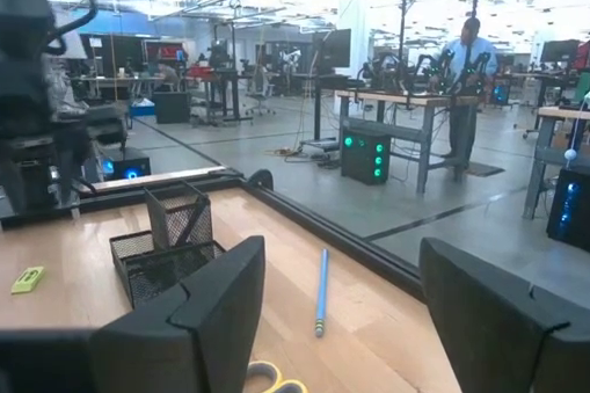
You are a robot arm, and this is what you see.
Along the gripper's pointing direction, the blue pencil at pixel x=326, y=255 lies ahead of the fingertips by 36.3 centimeters.
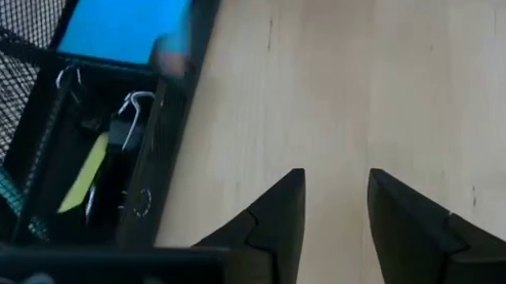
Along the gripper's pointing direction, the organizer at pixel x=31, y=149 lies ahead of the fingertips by 8.9 centimeters.
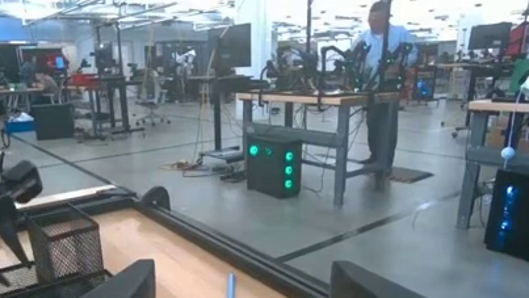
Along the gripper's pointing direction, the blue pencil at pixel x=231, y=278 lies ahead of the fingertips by 36.6 centimeters.
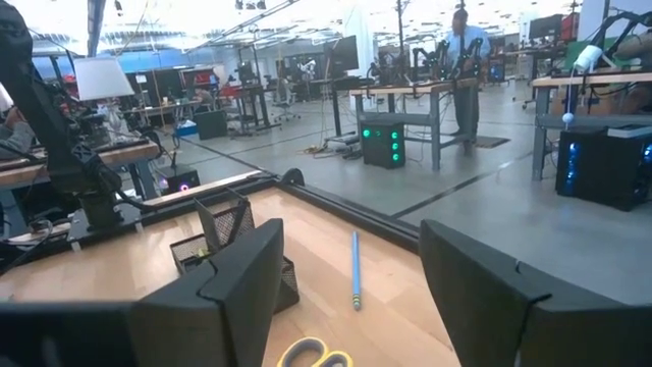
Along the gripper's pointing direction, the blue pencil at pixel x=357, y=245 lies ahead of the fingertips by 33.9 centimeters.
